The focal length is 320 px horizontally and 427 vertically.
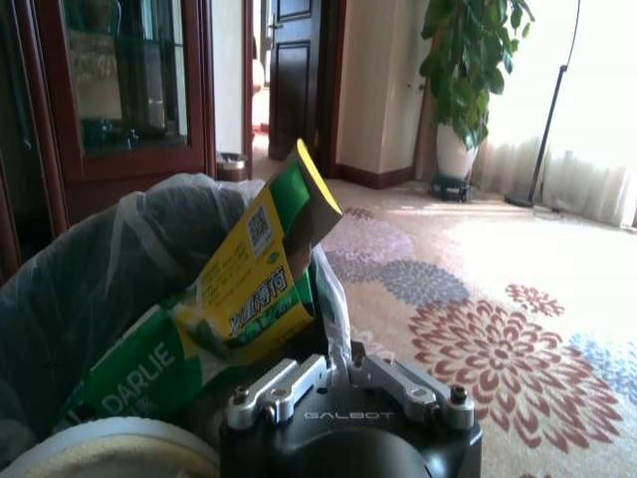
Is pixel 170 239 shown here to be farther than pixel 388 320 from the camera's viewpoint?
No

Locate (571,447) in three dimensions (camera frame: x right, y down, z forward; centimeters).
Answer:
(58.6, 35.3, 74.6)

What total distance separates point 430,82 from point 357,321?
78.28 inches

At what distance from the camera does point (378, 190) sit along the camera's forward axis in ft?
8.366

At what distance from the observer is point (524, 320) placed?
1176 mm

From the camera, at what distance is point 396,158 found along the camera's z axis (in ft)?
8.982

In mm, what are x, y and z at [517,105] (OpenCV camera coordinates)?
(1583, -849, 2585)

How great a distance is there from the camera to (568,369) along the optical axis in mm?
967

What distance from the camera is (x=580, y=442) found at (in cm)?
75.8

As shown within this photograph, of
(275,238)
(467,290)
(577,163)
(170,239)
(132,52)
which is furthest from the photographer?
(577,163)

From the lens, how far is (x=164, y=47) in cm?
118.0

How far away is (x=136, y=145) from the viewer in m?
1.142

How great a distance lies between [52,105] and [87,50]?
0.174 meters

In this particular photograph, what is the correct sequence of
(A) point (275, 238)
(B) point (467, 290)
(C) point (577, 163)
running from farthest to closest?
(C) point (577, 163) → (B) point (467, 290) → (A) point (275, 238)

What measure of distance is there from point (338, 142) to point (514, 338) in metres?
1.941

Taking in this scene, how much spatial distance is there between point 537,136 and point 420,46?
1.073 meters

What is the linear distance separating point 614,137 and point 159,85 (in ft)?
9.431

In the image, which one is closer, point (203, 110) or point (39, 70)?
point (39, 70)

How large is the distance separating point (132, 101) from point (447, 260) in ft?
4.655

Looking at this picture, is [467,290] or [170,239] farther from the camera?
[467,290]

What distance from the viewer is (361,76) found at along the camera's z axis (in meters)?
2.538

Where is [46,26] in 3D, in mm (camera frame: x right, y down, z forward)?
(-768, -460, 900)

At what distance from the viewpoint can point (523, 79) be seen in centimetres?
253.6
